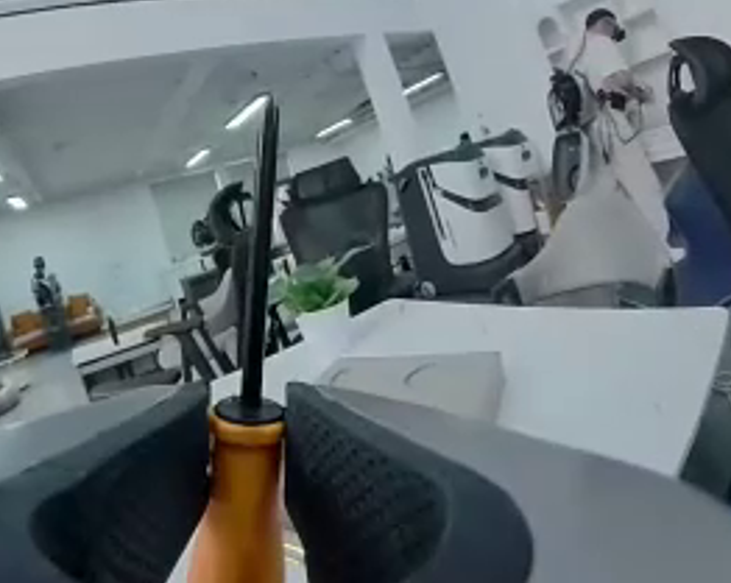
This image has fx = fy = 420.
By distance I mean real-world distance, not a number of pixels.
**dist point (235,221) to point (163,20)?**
2.2 m.

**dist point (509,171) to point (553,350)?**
2.9 m.

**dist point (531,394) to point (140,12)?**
3.1 m.

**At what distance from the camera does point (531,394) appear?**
0.5 m.

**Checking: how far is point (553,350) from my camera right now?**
0.6 m.

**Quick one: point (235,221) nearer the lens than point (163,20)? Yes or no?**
Yes.

